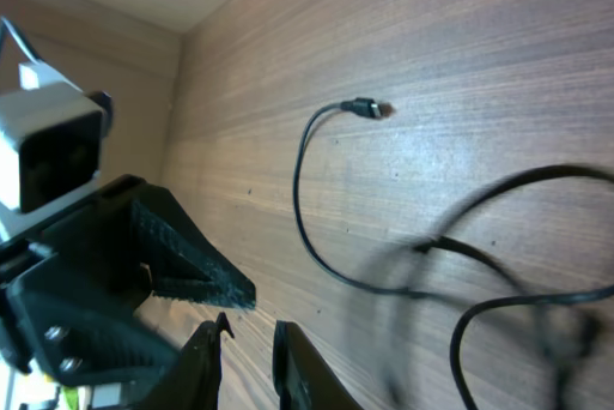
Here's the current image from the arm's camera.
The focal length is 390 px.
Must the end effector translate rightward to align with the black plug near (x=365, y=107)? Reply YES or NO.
YES

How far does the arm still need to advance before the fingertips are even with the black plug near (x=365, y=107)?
Close to 34.0 cm.

